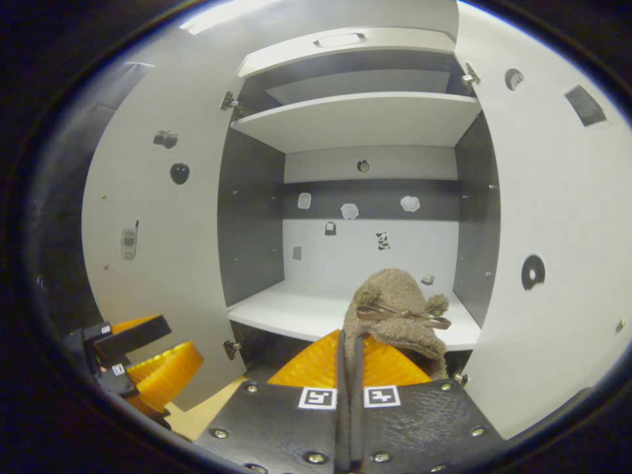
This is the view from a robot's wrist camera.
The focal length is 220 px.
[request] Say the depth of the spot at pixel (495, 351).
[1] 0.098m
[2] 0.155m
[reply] 2
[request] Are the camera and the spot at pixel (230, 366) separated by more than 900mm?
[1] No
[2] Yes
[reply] 1
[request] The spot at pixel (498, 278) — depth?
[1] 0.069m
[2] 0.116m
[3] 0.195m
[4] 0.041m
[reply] 3
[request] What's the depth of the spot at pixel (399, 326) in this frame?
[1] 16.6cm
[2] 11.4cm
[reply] 2
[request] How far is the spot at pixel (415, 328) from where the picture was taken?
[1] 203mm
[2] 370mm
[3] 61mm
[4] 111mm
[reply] 4
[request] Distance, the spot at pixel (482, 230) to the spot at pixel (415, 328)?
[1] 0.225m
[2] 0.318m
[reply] 2
